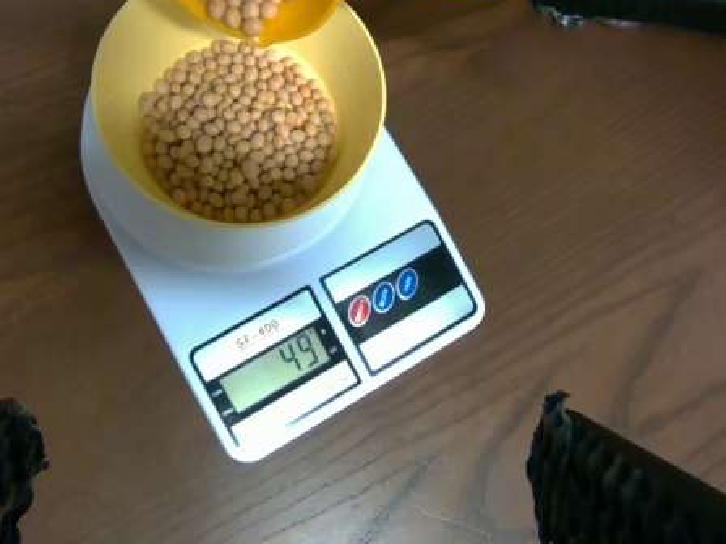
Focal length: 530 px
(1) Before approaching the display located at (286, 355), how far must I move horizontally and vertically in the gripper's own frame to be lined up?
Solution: 1 mm to the left; 84 mm down
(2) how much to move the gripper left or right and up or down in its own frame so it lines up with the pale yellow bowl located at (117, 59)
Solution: 70 mm to the left; 49 mm up
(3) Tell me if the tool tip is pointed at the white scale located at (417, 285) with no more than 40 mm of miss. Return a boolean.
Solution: false
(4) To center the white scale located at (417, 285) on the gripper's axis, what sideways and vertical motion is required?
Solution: 66 mm to the right; 60 mm down
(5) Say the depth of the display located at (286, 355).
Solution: 255 mm
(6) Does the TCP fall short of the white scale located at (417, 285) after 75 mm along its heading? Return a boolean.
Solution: true
